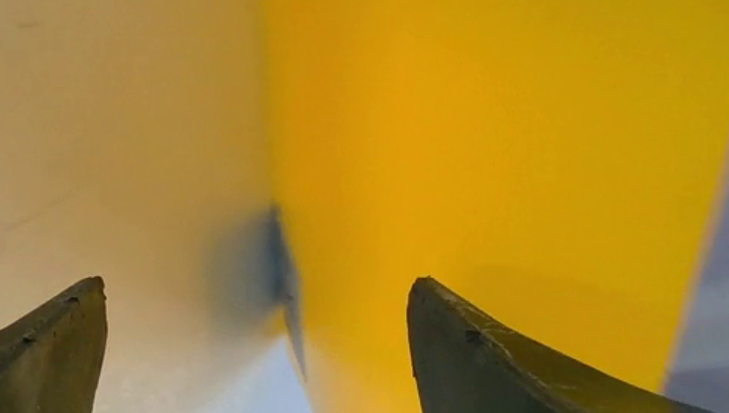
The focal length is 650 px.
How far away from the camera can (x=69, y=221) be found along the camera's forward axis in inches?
8.18

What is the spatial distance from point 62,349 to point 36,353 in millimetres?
13

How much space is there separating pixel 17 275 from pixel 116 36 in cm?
8.7

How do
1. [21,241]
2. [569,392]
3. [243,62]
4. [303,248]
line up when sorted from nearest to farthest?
[569,392] < [21,241] < [243,62] < [303,248]

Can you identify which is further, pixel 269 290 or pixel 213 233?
pixel 269 290

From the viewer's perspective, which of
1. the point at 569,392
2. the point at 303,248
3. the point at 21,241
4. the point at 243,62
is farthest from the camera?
the point at 303,248

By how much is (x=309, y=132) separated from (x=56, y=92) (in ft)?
0.412

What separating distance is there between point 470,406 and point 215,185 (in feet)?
0.657

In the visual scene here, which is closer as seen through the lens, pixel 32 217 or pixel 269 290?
pixel 32 217

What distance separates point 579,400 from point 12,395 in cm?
7.5

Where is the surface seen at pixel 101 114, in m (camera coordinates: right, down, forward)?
(-0.091, -0.032, 0.212)

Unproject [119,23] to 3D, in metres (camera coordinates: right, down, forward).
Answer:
(-0.084, -0.063, 0.211)

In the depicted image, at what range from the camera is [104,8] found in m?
0.203

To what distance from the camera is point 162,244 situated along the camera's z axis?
259mm

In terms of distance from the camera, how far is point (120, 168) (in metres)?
0.227

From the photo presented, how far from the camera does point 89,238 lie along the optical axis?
218mm

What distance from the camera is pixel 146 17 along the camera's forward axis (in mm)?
223

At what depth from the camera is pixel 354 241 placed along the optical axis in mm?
293

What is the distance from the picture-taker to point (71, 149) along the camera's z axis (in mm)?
203

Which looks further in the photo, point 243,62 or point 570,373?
point 243,62

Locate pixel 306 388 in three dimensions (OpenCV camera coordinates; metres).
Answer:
(-0.039, 0.118, 0.420)

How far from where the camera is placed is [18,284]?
0.193 m

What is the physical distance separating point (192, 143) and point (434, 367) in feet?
0.555
